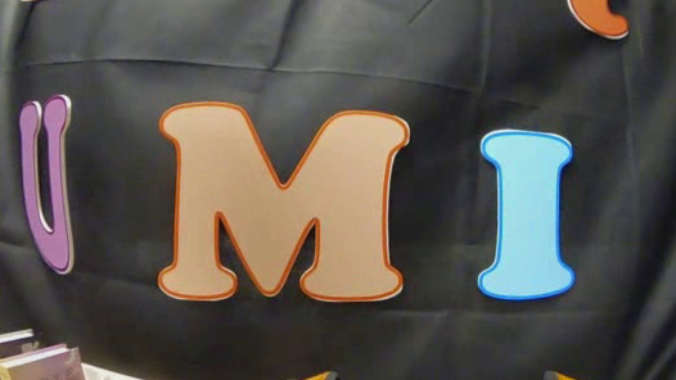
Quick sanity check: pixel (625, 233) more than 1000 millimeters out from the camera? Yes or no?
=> No.
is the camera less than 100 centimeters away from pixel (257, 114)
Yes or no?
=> Yes.
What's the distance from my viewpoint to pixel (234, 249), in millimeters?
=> 592 millimeters.
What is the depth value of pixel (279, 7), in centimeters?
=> 63.8 centimeters.
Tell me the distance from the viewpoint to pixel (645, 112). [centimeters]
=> 65.5 centimeters.
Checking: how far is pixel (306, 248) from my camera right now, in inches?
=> 23.6 inches.
